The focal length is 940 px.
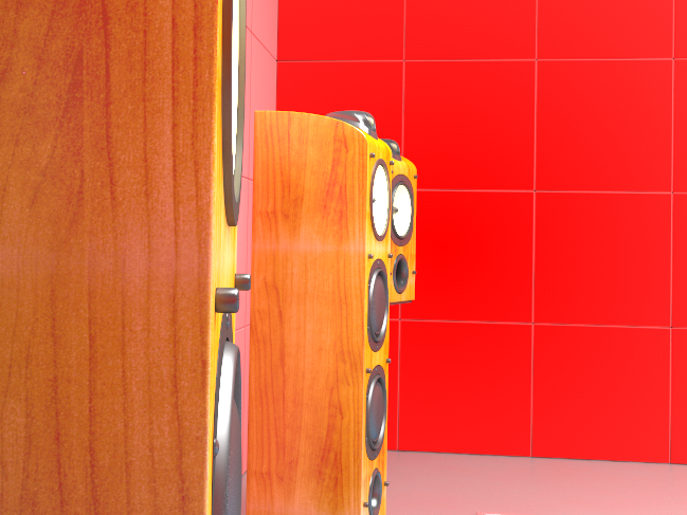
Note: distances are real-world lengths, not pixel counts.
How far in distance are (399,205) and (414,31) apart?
1406 mm

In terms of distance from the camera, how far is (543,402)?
3.56 metres

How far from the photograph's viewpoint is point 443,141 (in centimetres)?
359

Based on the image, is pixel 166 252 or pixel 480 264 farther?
pixel 480 264

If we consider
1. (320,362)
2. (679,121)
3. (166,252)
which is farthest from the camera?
(679,121)

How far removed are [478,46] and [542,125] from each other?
0.39 m

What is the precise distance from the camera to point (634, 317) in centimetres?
353

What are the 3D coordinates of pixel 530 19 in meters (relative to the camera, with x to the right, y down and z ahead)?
(0.71, -0.90, 3.55)

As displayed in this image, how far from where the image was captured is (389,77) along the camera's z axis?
3.61 meters

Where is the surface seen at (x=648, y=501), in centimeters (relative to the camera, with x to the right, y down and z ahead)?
(95, 76, 299)

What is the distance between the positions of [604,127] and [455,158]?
564 millimetres

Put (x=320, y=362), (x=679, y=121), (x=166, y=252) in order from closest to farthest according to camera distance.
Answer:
(x=166, y=252)
(x=320, y=362)
(x=679, y=121)

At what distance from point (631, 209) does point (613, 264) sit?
0.22 m

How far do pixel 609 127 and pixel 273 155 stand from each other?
6.83 feet

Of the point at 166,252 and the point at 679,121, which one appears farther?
the point at 679,121

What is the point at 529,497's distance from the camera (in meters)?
3.00

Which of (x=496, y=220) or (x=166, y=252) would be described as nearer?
(x=166, y=252)

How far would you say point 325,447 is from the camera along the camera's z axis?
178 cm

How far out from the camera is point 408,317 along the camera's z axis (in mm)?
3611

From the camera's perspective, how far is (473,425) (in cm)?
359

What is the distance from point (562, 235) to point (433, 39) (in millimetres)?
893

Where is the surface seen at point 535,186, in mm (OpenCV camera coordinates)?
(724, -269, 3560)

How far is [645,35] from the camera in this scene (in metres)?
3.51
